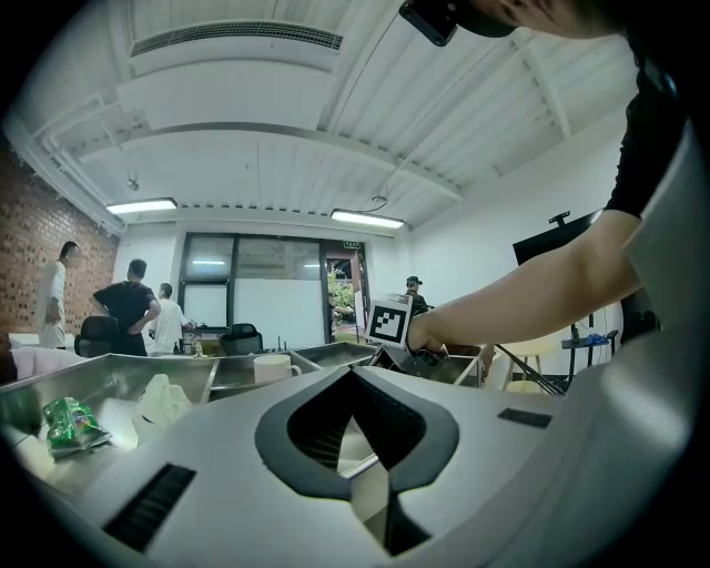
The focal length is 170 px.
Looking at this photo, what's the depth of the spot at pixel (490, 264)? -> 2.11 meters
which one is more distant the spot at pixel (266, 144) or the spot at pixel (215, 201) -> the spot at pixel (215, 201)
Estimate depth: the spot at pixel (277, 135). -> 1.13 meters
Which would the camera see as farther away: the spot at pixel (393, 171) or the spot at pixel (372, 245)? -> the spot at pixel (372, 245)
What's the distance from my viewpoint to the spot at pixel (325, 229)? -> 3.06 meters
